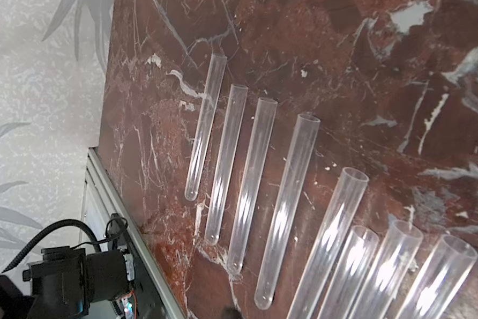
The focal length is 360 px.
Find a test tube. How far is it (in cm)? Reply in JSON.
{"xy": [264, 106], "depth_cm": 28.8}
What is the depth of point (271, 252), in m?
0.28
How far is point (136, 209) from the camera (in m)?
0.55
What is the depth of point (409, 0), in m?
0.20
